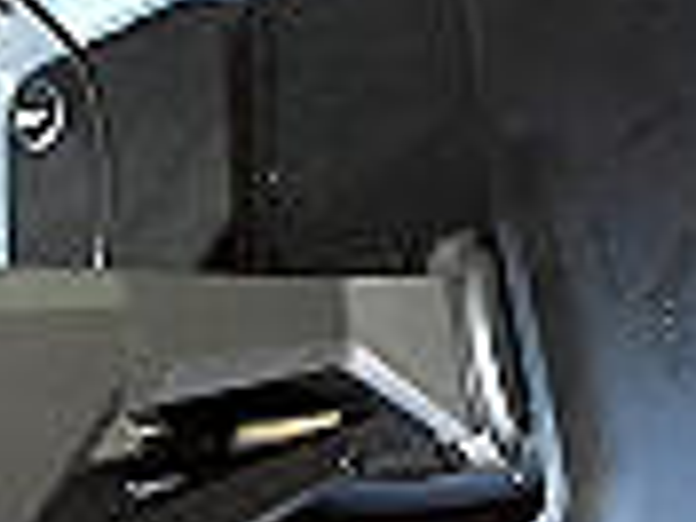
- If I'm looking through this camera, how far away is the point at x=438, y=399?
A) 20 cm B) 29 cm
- B
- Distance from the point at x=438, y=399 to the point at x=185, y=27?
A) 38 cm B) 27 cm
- A
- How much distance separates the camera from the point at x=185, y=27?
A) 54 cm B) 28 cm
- A
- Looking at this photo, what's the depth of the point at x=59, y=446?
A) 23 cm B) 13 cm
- B
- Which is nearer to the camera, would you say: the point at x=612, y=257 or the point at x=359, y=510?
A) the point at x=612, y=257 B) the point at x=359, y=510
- A
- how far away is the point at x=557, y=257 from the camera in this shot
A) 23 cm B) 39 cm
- B
